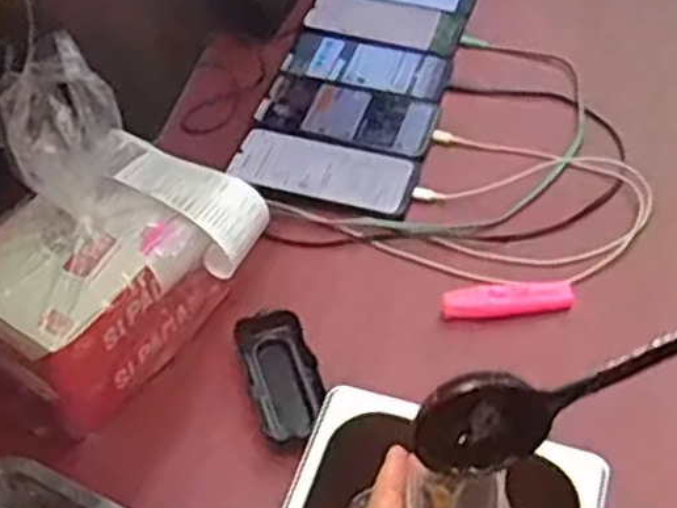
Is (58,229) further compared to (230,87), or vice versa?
(230,87)

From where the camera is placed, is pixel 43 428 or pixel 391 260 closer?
pixel 43 428

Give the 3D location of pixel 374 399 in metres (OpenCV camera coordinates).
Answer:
(0.022, 0.090, 0.566)

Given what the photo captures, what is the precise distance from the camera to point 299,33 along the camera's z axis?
968 millimetres

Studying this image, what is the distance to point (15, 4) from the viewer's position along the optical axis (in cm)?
84.2

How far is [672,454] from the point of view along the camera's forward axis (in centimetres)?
68.0

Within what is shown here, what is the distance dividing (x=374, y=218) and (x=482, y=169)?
125 millimetres

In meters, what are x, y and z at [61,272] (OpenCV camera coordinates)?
(-0.184, 0.012, 0.605)

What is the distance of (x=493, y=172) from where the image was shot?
2.777 feet

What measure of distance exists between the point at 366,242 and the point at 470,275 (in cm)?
9.3

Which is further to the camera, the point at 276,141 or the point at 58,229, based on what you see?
the point at 276,141

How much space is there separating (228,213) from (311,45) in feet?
1.233

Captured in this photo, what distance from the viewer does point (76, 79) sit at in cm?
58.3

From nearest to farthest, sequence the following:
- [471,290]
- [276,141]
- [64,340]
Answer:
[64,340] < [471,290] < [276,141]

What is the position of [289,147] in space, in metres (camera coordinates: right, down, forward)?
(-0.046, -0.098, 0.848)

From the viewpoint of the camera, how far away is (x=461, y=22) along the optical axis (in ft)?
3.274

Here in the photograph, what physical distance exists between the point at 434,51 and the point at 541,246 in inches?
11.15

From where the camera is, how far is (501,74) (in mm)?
925

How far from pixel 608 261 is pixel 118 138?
404mm

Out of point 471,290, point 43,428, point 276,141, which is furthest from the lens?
point 276,141

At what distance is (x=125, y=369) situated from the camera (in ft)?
2.182

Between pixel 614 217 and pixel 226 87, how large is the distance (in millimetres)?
387

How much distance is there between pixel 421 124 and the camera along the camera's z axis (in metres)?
0.873
